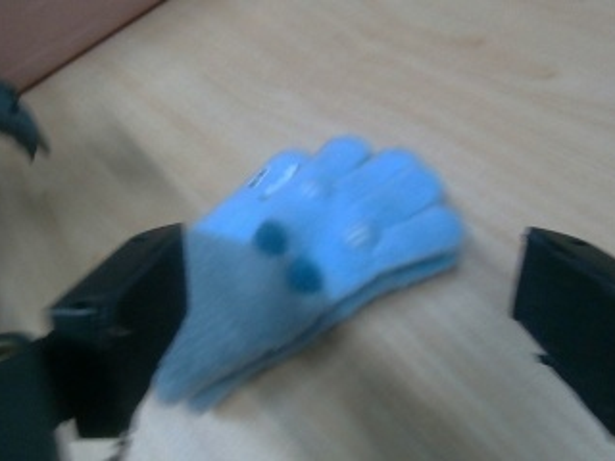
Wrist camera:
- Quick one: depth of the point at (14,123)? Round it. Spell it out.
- Fourteen centimetres.
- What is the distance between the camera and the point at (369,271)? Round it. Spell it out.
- Sixteen centimetres.
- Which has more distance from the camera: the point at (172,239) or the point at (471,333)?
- The point at (471,333).
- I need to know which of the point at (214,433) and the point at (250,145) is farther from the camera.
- The point at (250,145).
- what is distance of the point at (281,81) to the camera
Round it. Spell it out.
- Twenty-four centimetres.
